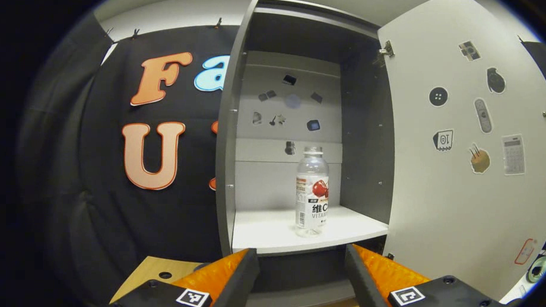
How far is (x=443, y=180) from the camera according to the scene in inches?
8.57

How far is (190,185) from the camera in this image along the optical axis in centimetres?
69.6

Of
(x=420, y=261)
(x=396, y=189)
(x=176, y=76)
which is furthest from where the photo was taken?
(x=176, y=76)

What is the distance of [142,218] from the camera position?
65.5cm

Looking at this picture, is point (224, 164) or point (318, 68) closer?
point (224, 164)

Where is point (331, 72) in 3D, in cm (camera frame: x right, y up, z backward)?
(21.9, 36.8, -66.2)

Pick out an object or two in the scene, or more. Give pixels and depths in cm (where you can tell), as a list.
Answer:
- clear bottle (312,191)
- grey cabinet (228,143)
- white shelf (271,232): 36.4 cm

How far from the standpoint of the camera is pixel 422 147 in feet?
0.90

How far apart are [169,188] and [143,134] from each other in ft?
0.94

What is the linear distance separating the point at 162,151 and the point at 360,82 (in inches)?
30.96

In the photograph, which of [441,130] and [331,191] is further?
[331,191]

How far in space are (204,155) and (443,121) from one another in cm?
74.9

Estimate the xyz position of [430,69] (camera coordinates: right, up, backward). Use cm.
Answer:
(29.2, 19.4, -23.5)

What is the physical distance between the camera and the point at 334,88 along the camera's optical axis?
65.4 centimetres

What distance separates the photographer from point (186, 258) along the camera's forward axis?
2.208 ft

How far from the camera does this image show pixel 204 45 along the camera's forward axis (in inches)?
30.93

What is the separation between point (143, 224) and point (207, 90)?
73.4 centimetres

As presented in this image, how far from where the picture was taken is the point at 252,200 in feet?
1.89
